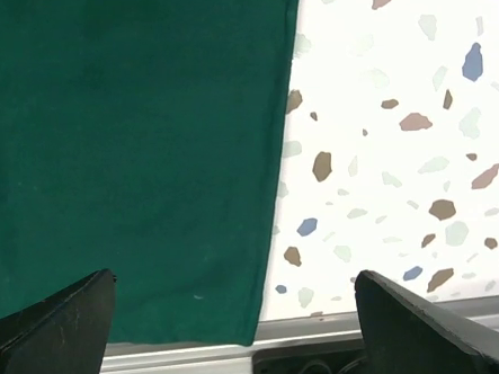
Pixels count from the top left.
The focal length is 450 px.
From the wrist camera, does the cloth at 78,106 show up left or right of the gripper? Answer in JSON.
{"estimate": "left"}
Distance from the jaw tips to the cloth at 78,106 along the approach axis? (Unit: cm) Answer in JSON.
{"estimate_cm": 12.1}
